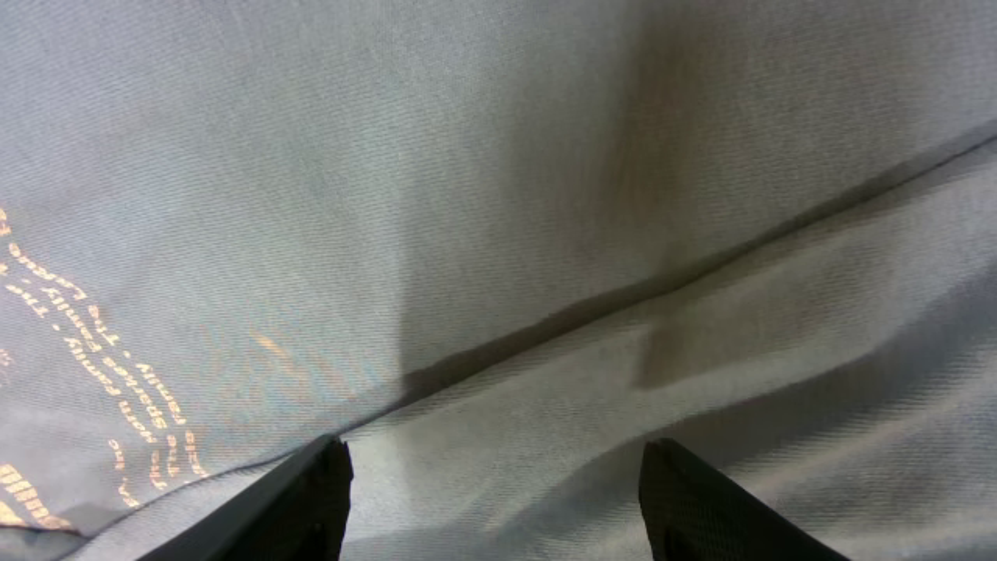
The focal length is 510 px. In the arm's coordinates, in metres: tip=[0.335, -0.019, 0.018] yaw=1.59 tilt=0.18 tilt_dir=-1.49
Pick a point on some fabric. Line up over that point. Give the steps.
Fabric: at (589, 212)
Where the gripper would land: (514, 377)
Gap right in the picture: about 0.014 m
Gap up in the picture: about 0.041 m
Picture right, in the arm's axes = (cos(yaw), sin(yaw)) = (cos(1.59), sin(1.59)) = (-0.019, 1.000)
Picture up, in the arm's axes = (-sin(yaw), cos(yaw)) = (-1.000, -0.019)
Move = gap right * picture right + gap up * picture up = 0.014 * (-0.019, 1.000) + 0.041 * (-1.000, -0.019) = (-0.041, 0.013) m
New position = tip + move = (0.335, -0.019) + (-0.041, 0.013) = (0.294, -0.006) m
Length of the move = sqrt((-0.041)^2 + 0.013^2) = 0.043 m
Lined up before moving (within 0.02 m)? 0.043 >= 0.02, so no
